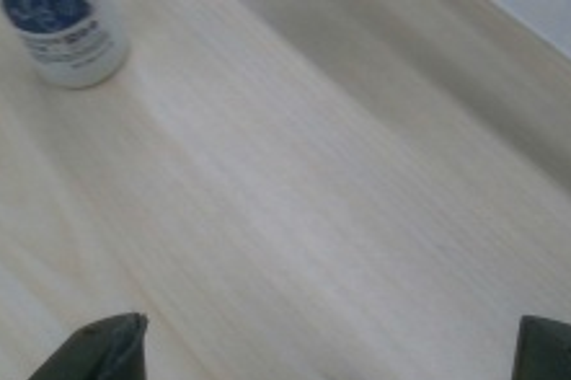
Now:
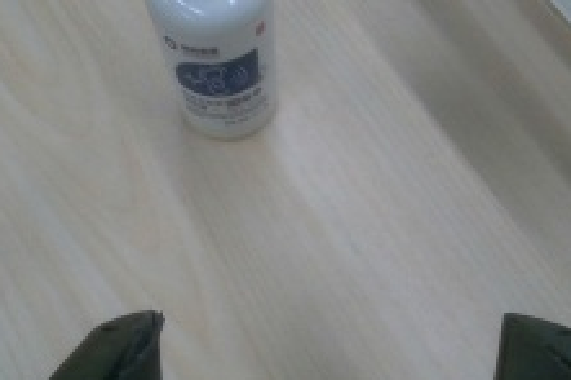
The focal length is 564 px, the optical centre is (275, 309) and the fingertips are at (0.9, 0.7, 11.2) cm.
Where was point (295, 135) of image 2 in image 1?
[150, 74]
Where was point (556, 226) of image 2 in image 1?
[417, 115]
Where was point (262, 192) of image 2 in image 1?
[123, 131]
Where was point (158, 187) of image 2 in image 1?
[20, 143]
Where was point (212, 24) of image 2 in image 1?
out of view
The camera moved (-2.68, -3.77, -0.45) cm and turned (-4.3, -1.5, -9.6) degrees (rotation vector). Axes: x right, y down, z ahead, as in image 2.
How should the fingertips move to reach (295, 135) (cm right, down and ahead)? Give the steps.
In image 1: (150, 74)
Lens distortion: small
With the camera's turn undone = (150, 74) rotated by (4.3, 1.5, 9.6) degrees = (207, 7)
Disparity in y = 7 - 135 = -128 px
Pixels from centre = 7 - 309 = -302 px
Depth = (focal length * move down - pixels from centre * move ahead) / disparity = (564 * (-3.77) - (-302) * (-0.45)) / (-128) = (-2126.28 - 135.9) / (-128) = -2262.18 / (-128) = 17.7 cm
Right of the camera = (x - centre x) * depth / focal length = (295 - 275) * 17.7 / 564 = 0.6 cm
Down from the camera = (y - centre y) * depth / focal length = (135 - 309) * 17.7 / 564 = -5.5 cm
From the fingertips = (right, down, depth) - fingertips = (0.6, -5.5, 17.7) - (0.9, 0.7, 11.2) = (-0.3, -6.2, 6.5) cm
Would the fingertips close on that exact spot? no
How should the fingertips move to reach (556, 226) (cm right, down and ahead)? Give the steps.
In image 1: (417, 115)
Lens distortion: small
With the camera's turn undone = (417, 115) rotated by (4.3, 1.5, 9.6) degrees = (472, 94)
Disparity in y = 94 - 226 = -132 px
Pixels from centre = 94 - 309 = -215 px
Depth = (focal length * move down - pixels from centre * move ahead) / disparity = (564 * (-3.77) - (-215) * (-0.45)) / (-132) = (-2126.28 - 96.75) / (-132) = -2223.03 / (-132) = 16.8 cm
Right of the camera = (x - centre x) * depth / focal length = (556 - 275) * 16.8 / 564 = 8.4 cm
Down from the camera = (y - centre y) * depth / focal length = (226 - 309) * 16.8 / 564 = -2.5 cm
From the fingertips = (right, down, depth) - fingertips = (8.4, -2.5, 16.8) - (0.9, 0.7, 11.2) = (7.5, -3.2, 5.6) cm
Would the fingertips close on that exact spot? no
